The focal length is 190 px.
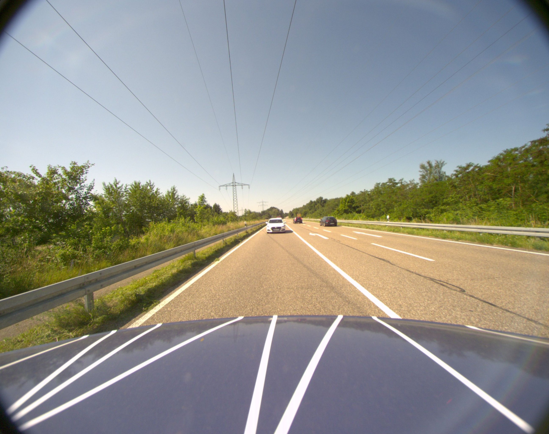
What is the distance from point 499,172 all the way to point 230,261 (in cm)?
2600

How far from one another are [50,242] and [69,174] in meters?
3.50

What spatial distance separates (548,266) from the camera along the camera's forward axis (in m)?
5.41

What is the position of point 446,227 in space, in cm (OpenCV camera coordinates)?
(978, 50, 1103)

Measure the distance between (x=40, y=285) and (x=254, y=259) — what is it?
5917 millimetres

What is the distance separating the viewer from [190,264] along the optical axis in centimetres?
677

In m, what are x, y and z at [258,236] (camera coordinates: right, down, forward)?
(-1.54, 1.54, 17.32)

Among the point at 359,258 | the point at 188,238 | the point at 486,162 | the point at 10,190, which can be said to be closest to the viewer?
the point at 359,258

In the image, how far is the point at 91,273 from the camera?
6.50 meters

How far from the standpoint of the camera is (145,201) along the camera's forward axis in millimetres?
25350

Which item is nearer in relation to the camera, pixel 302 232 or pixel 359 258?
pixel 359 258

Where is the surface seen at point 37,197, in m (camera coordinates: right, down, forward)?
(-9.99, -0.91, 8.10)

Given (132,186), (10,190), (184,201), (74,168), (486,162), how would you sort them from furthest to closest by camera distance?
(184,201) > (132,186) > (486,162) > (74,168) > (10,190)

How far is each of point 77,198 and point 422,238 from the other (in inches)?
753

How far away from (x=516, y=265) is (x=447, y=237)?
17.5 feet

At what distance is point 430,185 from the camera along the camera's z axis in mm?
24915

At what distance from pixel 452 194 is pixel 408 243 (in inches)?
551

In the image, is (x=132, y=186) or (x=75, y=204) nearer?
(x=75, y=204)

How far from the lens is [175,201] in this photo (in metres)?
28.9

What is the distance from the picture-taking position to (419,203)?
23.6 m

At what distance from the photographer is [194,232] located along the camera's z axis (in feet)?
52.6

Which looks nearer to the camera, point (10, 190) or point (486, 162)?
point (10, 190)

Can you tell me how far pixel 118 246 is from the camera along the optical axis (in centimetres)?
847
